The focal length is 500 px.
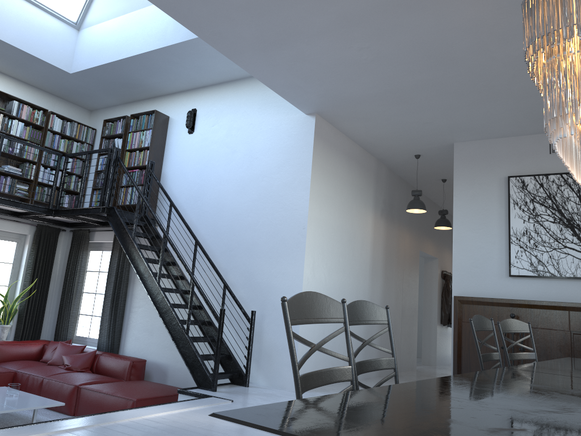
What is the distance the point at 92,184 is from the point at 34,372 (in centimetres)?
287

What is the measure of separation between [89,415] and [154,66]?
4.76 meters

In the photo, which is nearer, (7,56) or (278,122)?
(278,122)

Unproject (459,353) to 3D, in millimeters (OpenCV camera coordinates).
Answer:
(2098, 1940, 6249)

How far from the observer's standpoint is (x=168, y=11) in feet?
14.2

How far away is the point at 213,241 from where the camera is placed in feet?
22.1

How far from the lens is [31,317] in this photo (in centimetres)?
774

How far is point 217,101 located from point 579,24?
5780 millimetres

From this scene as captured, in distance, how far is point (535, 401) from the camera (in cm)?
141

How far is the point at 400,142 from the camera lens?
23.3 ft

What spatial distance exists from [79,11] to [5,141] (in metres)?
2.18

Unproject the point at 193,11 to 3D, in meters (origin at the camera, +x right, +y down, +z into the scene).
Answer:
(-0.83, -1.60, 4.31)

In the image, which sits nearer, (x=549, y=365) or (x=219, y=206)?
(x=549, y=365)

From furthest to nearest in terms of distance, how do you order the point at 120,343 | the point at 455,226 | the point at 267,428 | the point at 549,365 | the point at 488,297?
the point at 120,343
the point at 455,226
the point at 488,297
the point at 549,365
the point at 267,428

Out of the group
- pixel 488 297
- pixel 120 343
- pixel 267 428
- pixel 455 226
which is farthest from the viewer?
pixel 120 343

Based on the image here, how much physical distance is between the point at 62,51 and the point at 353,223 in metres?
4.90

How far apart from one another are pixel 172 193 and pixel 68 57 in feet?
8.30

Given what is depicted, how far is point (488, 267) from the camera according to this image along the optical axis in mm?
6350

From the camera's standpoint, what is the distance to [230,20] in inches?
173

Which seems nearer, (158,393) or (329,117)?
(158,393)

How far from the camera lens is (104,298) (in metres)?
7.44

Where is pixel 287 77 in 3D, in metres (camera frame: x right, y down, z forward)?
(-0.03, -1.29, 5.41)

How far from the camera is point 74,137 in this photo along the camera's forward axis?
27.1 ft
